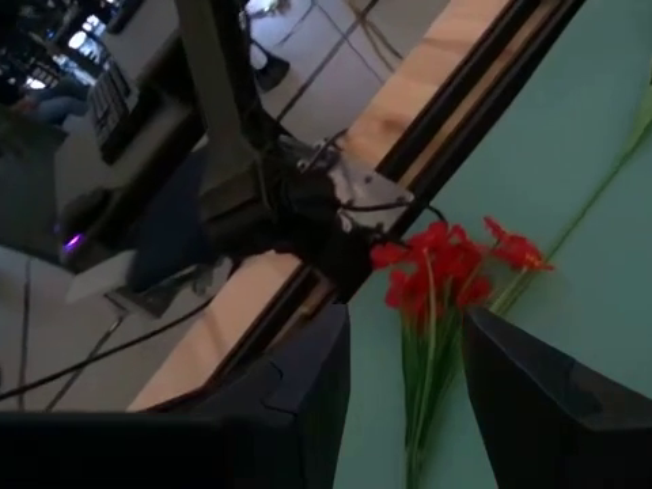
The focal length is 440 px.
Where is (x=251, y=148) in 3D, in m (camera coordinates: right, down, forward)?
(-0.055, -0.073, 0.342)

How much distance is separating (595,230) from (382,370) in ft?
0.640

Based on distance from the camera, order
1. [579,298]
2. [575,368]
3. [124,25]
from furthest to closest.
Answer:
[124,25]
[579,298]
[575,368]

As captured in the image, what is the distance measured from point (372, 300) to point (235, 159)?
0.169 metres

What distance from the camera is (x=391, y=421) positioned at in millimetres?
335

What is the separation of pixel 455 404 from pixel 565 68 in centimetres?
30.4

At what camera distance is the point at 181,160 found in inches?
32.81

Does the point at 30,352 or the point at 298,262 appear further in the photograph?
the point at 30,352

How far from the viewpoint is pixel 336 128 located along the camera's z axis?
7.237ft

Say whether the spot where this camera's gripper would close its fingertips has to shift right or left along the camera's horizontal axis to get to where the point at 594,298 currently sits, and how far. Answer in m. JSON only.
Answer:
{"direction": "right", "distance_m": 0.160}

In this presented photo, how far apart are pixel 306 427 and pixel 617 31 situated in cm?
44.2

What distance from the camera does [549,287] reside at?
30.3 cm

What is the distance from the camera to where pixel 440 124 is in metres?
0.442

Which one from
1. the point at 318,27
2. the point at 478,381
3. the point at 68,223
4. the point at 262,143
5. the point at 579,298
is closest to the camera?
the point at 478,381

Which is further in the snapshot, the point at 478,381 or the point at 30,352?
the point at 30,352

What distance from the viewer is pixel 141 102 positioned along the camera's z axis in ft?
2.897

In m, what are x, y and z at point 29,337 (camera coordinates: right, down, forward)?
(-2.090, 0.660, 3.308)

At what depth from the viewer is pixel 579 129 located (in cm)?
34.1

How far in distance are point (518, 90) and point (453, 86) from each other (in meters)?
0.071

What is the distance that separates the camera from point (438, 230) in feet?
1.092

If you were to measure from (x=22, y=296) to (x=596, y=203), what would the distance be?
4348 millimetres

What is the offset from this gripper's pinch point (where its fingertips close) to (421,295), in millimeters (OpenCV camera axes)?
(53, 20, 226)

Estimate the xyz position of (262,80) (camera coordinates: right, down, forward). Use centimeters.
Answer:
(-41.0, -108.1, 296.9)

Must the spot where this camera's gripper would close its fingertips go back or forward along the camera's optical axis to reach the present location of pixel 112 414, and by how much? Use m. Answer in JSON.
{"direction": "back", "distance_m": 0.070}

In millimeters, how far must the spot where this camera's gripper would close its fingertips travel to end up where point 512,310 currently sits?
239

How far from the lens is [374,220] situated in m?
0.415

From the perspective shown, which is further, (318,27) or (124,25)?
(318,27)
